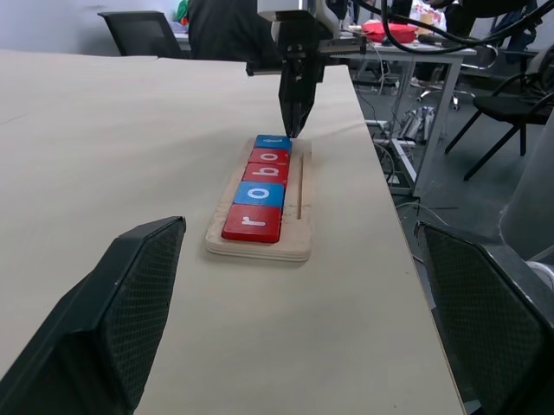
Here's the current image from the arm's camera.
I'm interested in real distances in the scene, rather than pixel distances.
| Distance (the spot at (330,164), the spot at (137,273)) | 26.5 centimetres |
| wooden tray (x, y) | (302,215) |
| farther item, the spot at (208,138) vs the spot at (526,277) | The spot at (208,138) |
